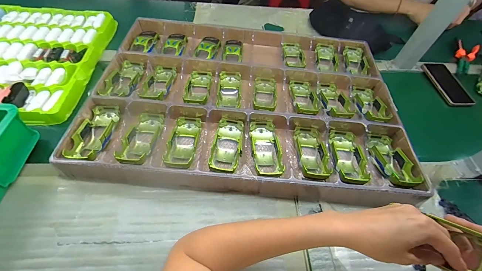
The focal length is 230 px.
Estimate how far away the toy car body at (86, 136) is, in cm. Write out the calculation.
Edge pixels: (116, 106), (74, 159)
Real span ~ 12.9 cm
Span in pixels = sqrt((116 - 74)**2 + (159 - 106)**2) = 68 px
Distance from the camera = focal length * real span / span in pixels = 230 * 12.9 / 68 = 43.6 cm
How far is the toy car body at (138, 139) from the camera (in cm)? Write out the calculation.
Edge pixels: (153, 114), (126, 163)
Real span ~ 11.0 cm
Span in pixels = sqrt((153 - 126)**2 + (163 - 114)**2) = 56 px
Distance from the camera = focal length * real span / span in pixels = 230 * 11.0 / 56 = 45.2 cm
